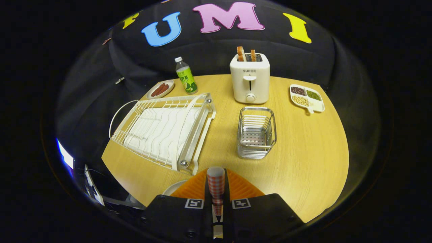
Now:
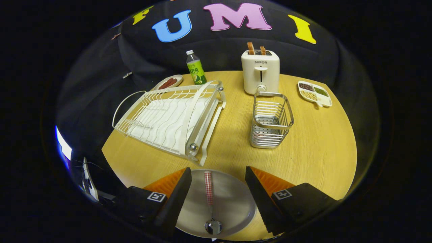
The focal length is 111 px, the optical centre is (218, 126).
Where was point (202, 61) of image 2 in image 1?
[191, 68]
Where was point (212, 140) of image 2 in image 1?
[203, 150]
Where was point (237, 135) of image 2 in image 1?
[226, 145]
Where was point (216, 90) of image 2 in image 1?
[204, 102]
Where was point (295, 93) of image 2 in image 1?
[286, 99]
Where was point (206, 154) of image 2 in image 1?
[198, 164]
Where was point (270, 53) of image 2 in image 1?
[260, 58]
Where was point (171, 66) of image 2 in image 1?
[162, 70]
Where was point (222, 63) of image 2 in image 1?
[213, 66]
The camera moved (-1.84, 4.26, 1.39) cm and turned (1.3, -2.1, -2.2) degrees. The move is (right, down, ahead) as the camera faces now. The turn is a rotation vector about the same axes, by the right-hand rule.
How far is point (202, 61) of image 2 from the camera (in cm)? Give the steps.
Match in image 1: (191, 68)
Lens distortion: too large to triangulate
Estimated depth ≈ 60.8 cm
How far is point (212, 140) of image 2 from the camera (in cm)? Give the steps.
Match in image 1: (203, 150)
Lens distortion: too large to triangulate
Estimated depth ≈ 27.5 cm
